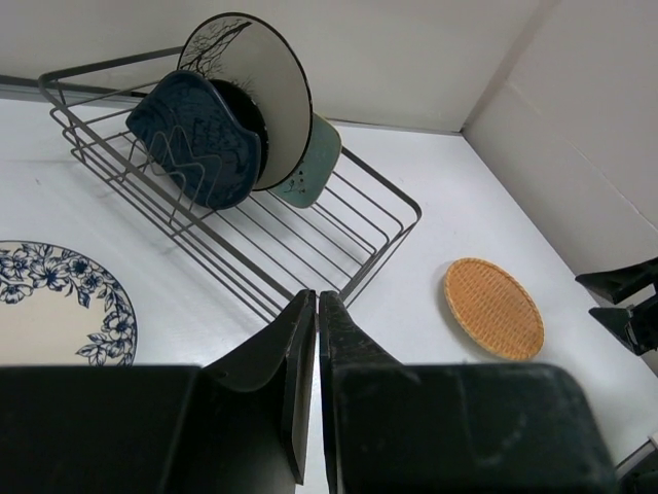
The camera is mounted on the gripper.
From the gripper, is the rack near (x=268, y=249) toward the left or right edge of the image? -> left
Relative to the plate near (x=236, y=48), is the gripper on the right? Return a boolean. -> True
In the image, is the plate near (x=236, y=48) up or down from the rack near (x=268, y=249)? -> up
Would the gripper fingertips overshoot the rack near (x=268, y=249) given a forward move of 100 millimetres? Return a boolean. -> False
